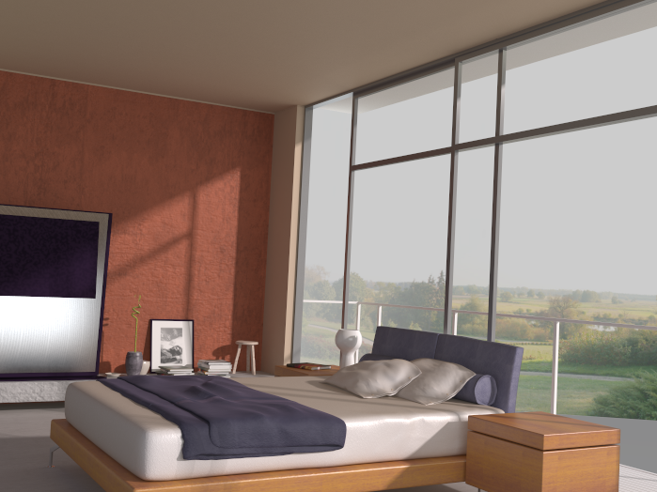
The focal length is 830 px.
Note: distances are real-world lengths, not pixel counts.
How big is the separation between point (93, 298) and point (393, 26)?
395 cm

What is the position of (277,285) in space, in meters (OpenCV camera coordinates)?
(-0.54, 0.43, 9.05)

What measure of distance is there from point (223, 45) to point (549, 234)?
19.5 metres

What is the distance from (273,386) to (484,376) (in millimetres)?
1439

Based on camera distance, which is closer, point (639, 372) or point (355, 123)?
point (355, 123)

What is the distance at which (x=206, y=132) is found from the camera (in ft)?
29.7

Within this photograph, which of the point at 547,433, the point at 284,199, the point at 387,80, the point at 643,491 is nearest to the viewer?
the point at 547,433

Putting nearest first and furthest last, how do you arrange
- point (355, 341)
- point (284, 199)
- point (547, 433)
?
point (547, 433)
point (355, 341)
point (284, 199)

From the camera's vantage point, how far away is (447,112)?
1006 inches

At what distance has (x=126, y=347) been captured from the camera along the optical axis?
8615 mm

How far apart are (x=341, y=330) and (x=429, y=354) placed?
1047 mm

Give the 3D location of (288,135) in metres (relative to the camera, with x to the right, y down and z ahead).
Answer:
(-0.43, -1.20, 9.08)

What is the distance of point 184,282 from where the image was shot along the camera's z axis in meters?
8.91

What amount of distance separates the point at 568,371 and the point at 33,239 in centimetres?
1968

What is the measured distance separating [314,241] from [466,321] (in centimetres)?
533

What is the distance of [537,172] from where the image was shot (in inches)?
981

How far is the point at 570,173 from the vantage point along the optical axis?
2472cm

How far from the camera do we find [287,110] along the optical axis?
914 cm

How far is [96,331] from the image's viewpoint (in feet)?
26.3

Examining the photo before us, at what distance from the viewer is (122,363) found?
8.60 m

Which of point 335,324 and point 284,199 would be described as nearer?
point 284,199

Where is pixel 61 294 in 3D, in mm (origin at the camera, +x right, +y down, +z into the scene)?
(-2462, 447, 7894)
